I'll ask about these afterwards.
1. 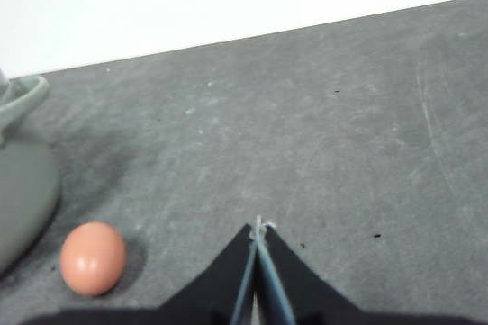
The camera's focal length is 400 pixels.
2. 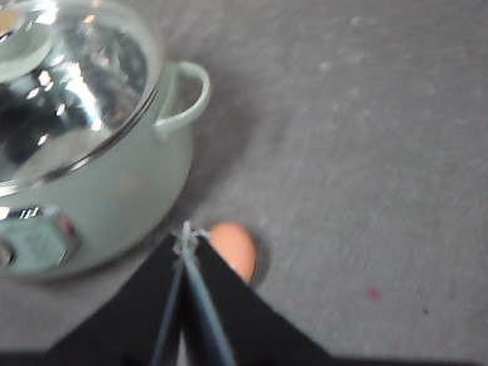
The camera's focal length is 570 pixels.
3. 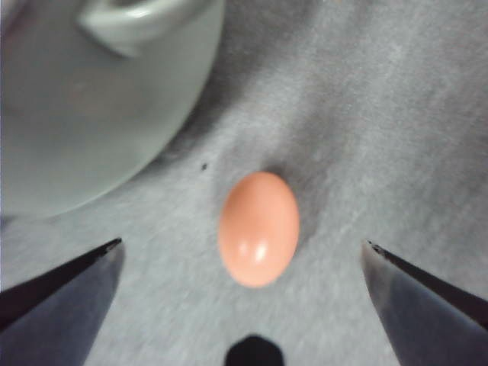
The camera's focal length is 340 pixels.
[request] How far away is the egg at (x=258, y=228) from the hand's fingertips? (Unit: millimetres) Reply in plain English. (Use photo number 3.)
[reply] My estimate: 36 millimeters.
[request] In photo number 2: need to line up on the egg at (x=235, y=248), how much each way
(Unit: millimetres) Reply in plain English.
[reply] About 35 millimeters to the right and 167 millimeters down.
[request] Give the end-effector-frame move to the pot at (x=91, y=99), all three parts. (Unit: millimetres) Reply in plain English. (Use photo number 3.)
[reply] To get to the pot at (x=91, y=99): 55 millimeters to the left, 56 millimeters up and 8 millimeters forward.
